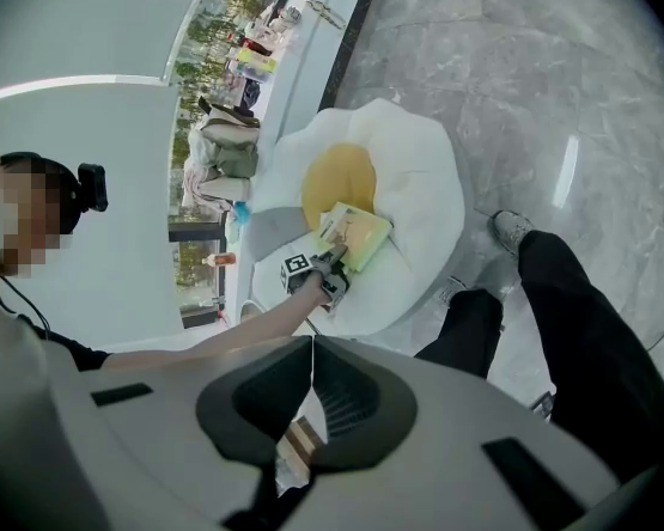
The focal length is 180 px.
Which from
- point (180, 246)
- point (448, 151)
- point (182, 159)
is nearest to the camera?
point (448, 151)

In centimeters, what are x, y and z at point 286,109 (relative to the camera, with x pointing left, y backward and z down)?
(20.4, -66.1, -74.2)

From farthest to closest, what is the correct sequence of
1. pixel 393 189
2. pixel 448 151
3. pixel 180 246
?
pixel 180 246
pixel 393 189
pixel 448 151

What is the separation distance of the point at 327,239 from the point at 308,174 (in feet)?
1.096

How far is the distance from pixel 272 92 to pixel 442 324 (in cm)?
120.6

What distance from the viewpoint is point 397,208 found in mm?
436

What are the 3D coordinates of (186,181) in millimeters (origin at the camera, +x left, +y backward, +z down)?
(730, -678, -417)

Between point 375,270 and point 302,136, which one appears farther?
point 302,136

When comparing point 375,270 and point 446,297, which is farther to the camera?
point 446,297

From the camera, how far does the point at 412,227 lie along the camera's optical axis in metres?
0.401

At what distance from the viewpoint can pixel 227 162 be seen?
62.7 cm

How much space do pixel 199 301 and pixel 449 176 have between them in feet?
6.397

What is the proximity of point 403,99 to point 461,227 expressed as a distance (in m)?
0.659

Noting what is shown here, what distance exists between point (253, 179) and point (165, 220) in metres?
0.572

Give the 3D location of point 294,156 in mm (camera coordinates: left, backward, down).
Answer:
(154, -679, -469)

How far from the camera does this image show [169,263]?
0.893m

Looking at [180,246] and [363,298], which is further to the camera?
[180,246]

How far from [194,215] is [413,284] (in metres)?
1.380

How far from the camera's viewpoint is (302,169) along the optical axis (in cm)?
70.2

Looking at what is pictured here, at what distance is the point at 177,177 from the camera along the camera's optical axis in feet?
3.012

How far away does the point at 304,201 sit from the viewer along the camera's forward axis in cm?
77.1

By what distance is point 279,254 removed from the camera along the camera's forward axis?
739mm

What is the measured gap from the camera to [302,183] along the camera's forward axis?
0.742 m
